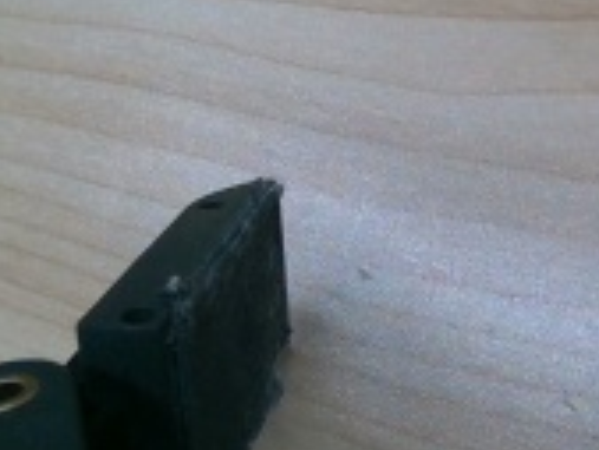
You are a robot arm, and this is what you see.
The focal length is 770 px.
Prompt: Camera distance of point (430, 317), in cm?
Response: Approximately 10.5 cm.

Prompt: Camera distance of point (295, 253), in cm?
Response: Approximately 11.3 cm.

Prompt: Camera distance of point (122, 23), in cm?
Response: Approximately 14.0 cm.

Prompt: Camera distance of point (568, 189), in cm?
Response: Approximately 11.0 cm.

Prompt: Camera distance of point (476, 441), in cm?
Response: Approximately 9.6 cm.

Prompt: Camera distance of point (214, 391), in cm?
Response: Approximately 7.4 cm.

